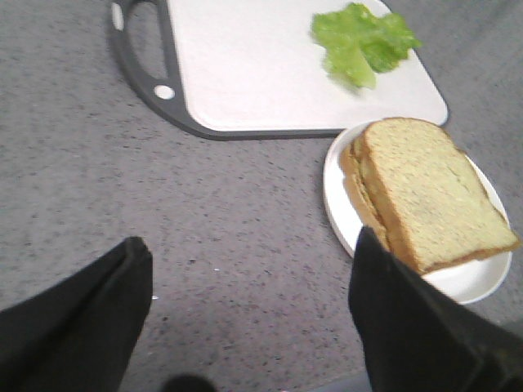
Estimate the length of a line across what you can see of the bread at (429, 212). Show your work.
Actual size ≈ 13.5 cm
Endpoints: (372, 123), (461, 262)
Apparent size = √((461 - 372)² + (262 - 123)²) = 165 px
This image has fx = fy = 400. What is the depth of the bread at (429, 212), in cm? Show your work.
Distance = focal length · actual size / apparent size = 400 · 13.5 / 165 = 32.7 cm
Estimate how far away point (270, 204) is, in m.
0.330
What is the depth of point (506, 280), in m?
0.366
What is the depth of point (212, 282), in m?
0.281
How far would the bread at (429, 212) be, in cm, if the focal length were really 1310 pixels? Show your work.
Distance = focal length · actual size / apparent size = 1310 · 13.5 / 165 = 107.2 cm
